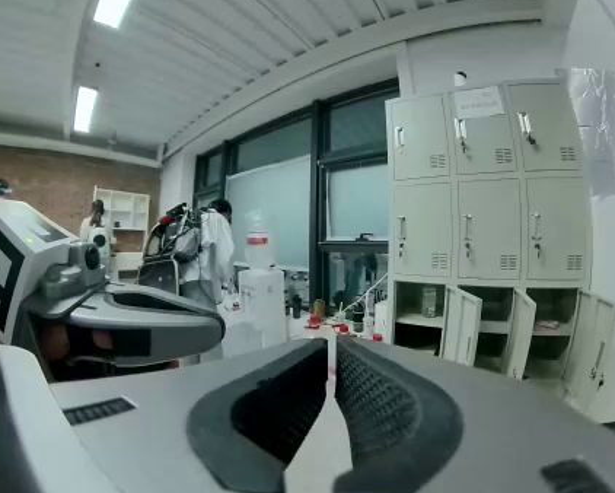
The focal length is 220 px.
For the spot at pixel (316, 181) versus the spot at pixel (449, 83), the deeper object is the spot at pixel (316, 181).
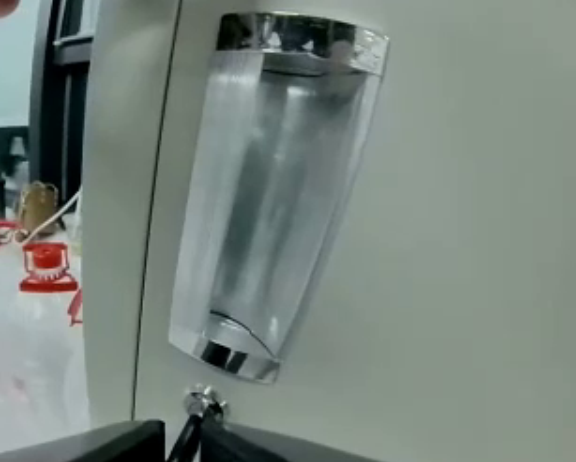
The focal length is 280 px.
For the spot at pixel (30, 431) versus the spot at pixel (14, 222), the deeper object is the spot at pixel (14, 222).
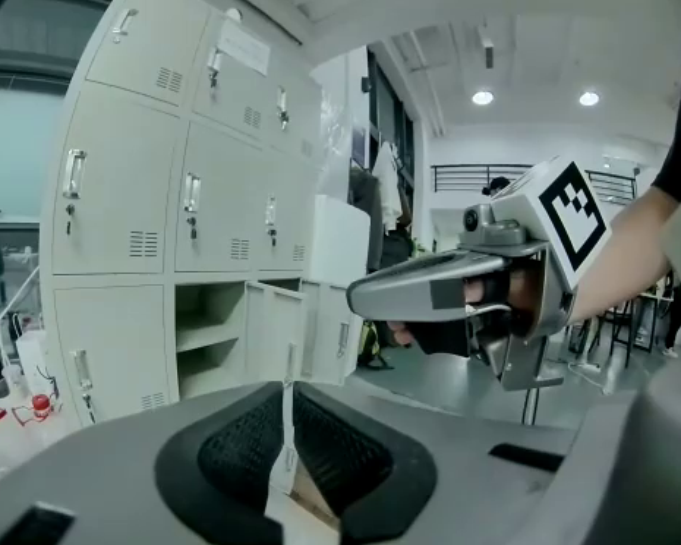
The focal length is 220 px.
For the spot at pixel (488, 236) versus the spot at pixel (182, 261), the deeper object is the spot at pixel (182, 261).
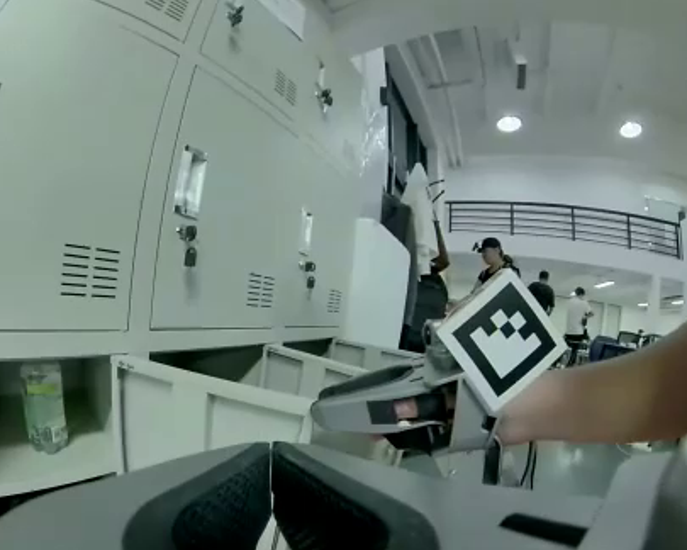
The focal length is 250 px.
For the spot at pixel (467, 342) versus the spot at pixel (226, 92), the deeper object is the spot at pixel (226, 92).
